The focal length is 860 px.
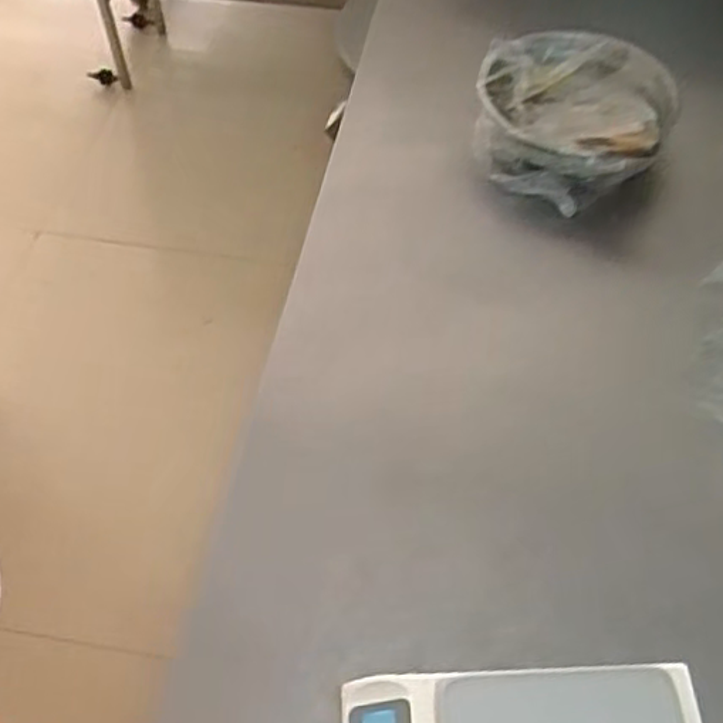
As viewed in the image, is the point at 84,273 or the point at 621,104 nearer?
the point at 621,104

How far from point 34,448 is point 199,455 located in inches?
11.91

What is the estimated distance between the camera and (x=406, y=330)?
0.648 meters

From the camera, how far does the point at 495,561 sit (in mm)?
525

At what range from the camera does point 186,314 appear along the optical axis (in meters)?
1.727

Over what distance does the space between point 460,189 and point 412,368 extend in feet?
0.633

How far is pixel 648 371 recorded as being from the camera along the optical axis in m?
0.602

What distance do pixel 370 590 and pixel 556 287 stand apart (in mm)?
281

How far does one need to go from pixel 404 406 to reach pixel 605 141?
26.1 cm

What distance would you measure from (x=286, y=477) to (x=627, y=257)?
0.327m

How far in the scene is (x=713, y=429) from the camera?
0.578 m

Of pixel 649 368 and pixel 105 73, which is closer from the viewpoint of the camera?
pixel 649 368

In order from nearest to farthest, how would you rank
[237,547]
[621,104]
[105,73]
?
[237,547] → [621,104] → [105,73]

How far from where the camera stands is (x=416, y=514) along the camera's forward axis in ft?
1.787

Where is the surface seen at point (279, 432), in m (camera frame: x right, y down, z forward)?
(-0.056, 0.048, 0.586)

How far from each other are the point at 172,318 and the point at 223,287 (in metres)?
0.120

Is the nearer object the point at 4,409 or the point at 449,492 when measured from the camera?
the point at 449,492

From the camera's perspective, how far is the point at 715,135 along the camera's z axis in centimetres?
79.3

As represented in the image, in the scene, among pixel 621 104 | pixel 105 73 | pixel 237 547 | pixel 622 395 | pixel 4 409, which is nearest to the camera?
pixel 237 547

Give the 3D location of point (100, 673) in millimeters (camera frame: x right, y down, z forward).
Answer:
(-379, 453, 1250)

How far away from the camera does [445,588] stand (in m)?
0.512

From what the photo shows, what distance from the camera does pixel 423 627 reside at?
1.630 ft

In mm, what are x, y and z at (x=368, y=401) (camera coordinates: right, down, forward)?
(5, 28, 605)
